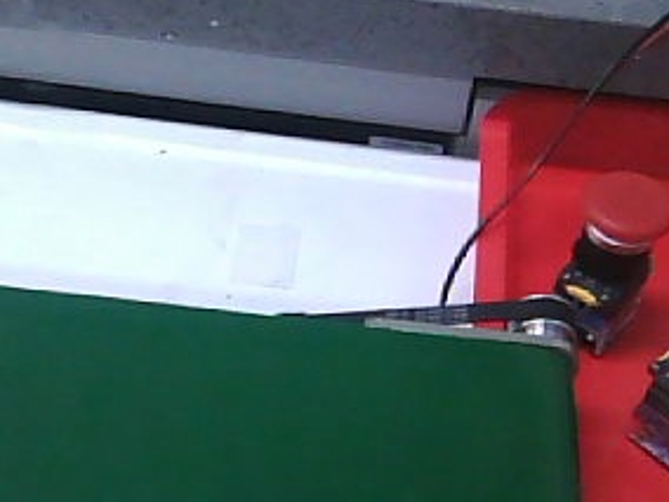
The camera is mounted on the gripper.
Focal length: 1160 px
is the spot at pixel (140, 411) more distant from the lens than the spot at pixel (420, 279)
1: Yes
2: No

2

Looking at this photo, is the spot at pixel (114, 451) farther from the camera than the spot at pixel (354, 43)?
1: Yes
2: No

2

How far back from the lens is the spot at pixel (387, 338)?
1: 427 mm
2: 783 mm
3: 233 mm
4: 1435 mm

1

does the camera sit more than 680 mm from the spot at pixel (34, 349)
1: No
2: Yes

1

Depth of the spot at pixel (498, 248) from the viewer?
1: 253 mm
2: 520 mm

2

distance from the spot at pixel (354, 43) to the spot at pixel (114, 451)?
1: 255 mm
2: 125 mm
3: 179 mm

1

